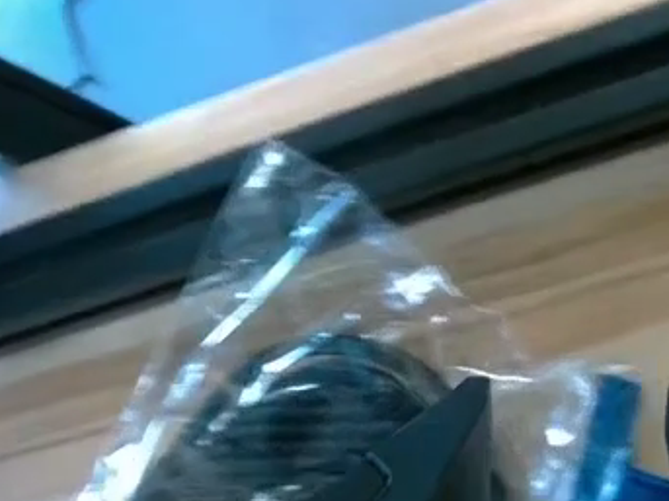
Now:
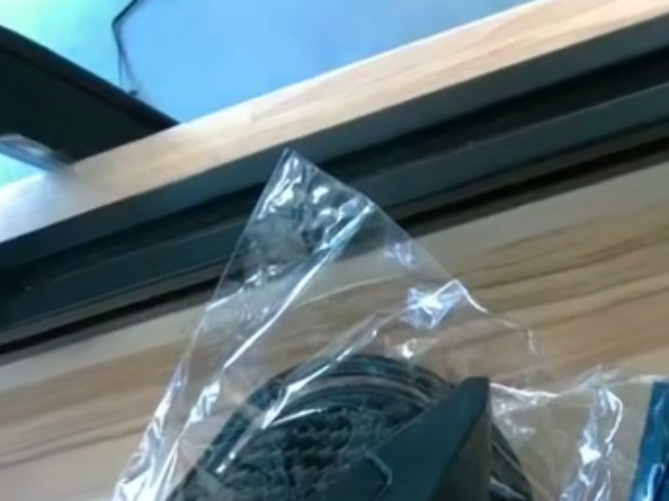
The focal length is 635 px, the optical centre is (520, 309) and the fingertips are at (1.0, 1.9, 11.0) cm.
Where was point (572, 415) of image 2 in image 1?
[543, 399]
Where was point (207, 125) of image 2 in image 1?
[165, 127]
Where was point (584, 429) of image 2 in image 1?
[552, 413]
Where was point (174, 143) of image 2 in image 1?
[132, 144]
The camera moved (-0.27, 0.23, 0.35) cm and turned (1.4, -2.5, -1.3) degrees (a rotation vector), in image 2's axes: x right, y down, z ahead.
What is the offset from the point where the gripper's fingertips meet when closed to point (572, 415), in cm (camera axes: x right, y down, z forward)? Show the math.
Match in image 1: (543, 399)
Lens distortion: small
Without the rotation = (543, 399) rotated by (-1.4, 2.5, 1.3) degrees = (569, 416)
Parallax in x = 569 - 572 = -3 px, too small to triangulate
Depth: about 12.1 cm
Right of the camera = (x - centre x) * depth / focal length = (572 - 520) * 12.1 / 635 = 1.0 cm
Down from the camera = (y - centre y) * depth / focal length = (415 - 309) * 12.1 / 635 = 2.0 cm
From the fingertips = (right, down, depth) - fingertips = (1.0, 2.0, 12.1) - (1.0, 1.9, 11.0) = (0.0, 0.1, 1.1) cm
Between the fingers? maybe
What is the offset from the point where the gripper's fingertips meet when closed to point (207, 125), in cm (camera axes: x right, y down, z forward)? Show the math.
Match in image 1: (165, 127)
Lens distortion: small
Without the rotation = (165, 127) rotated by (-1.4, 2.5, 1.3) degrees = (207, 140)
Parallax in y = 140 - 125 = 15 px
Pixels from centre = 140 - 309 = -169 px
Depth = (focal length * move down - pixels from centre * move ahead) / parallax = (635 * 0.23 - (-169) * 0.35) / 15 = (146.05 - (-59.15)) / 15 = 205.2 / 15 = 13.7 cm
Right of the camera = (x - centre x) * depth / focal length = (207 - 520) * 13.7 / 635 = -6.8 cm
Down from the camera = (y - centre y) * depth / focal length = (125 - 309) * 13.7 / 635 = -4.0 cm
From the fingertips = (right, down, depth) - fingertips = (-6.8, -4.0, 13.7) - (1.0, 1.9, 11.0) = (-7.8, -5.9, 2.7) cm
Between the fingers? no
